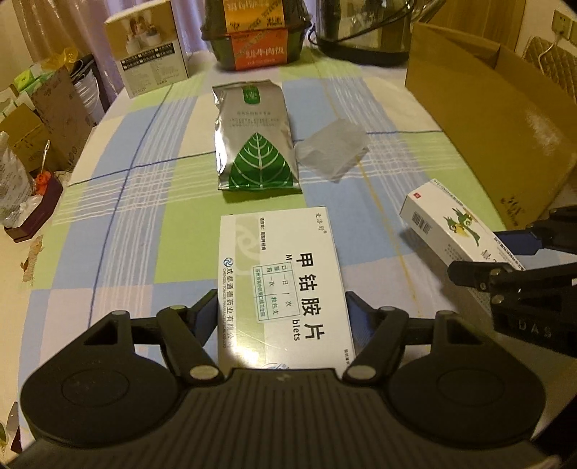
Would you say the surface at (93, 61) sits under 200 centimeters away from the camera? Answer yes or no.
yes
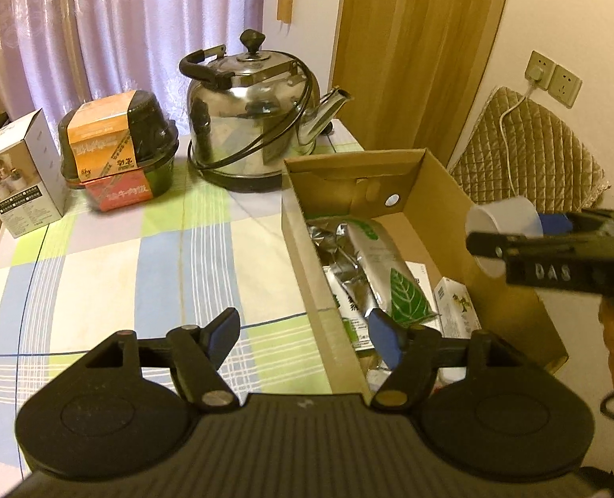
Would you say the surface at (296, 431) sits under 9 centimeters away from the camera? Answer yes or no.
yes
